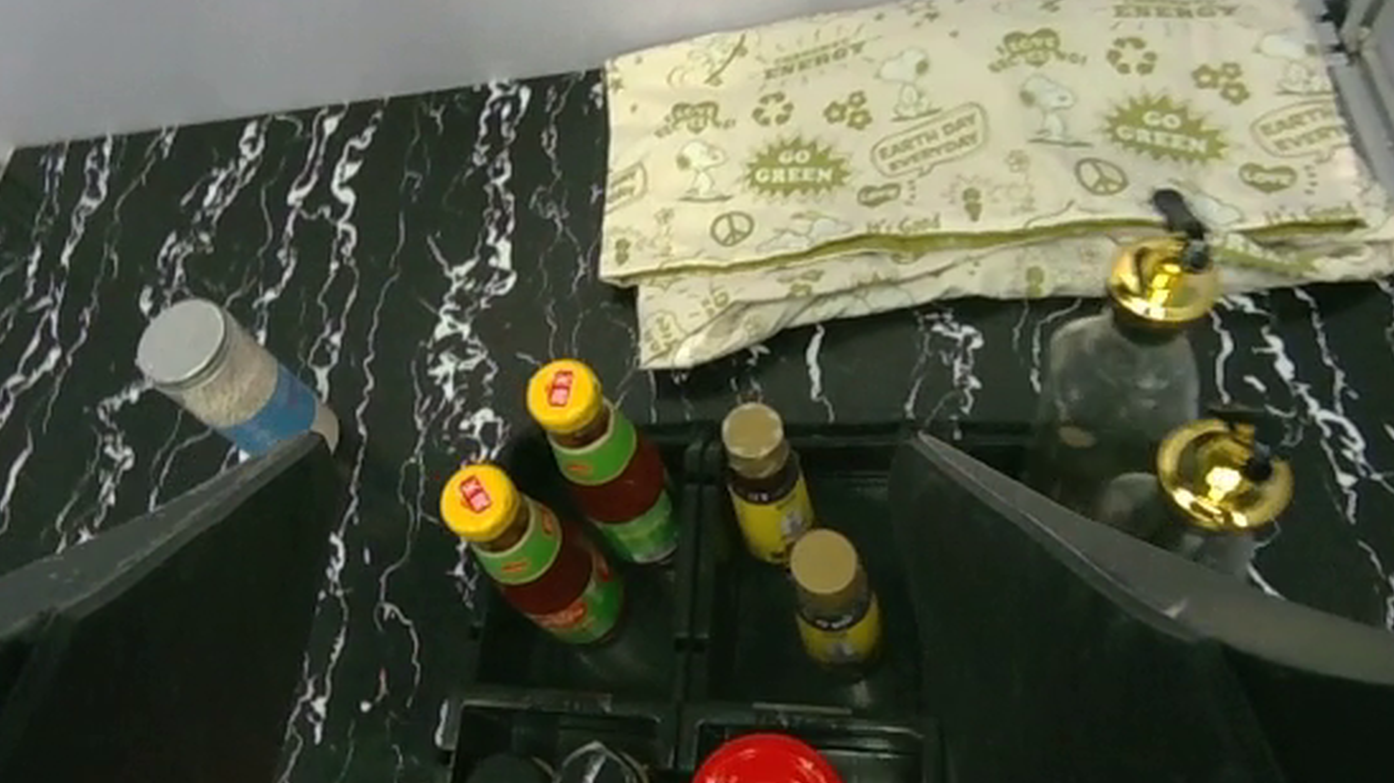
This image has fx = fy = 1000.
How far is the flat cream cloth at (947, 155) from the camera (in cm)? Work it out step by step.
Real span ≈ 47.0 cm
Endpoints: (604, 199), (1338, 105)
Span in pixels = √((1338 − 604)² + (199 − 105)²) = 740 px
Distance from the camera = focal length × real span / span in pixels = 1000 × 47.0 / 740 = 63.5 cm
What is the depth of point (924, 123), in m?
0.667
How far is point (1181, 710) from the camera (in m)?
0.069
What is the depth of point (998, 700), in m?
0.104
